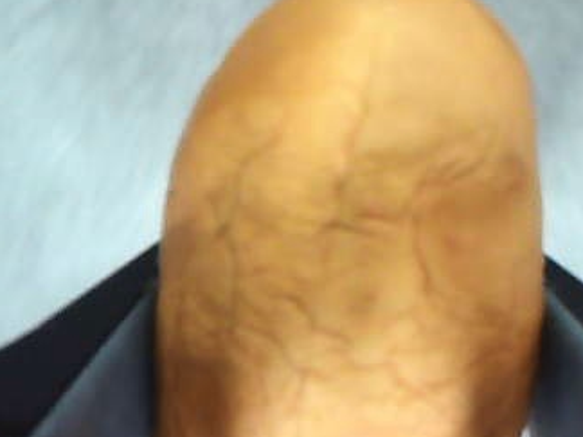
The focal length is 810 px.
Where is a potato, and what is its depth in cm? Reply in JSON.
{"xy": [349, 310], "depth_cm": 8.6}
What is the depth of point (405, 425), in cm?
8.7
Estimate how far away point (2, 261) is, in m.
0.208
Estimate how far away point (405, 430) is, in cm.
8.7
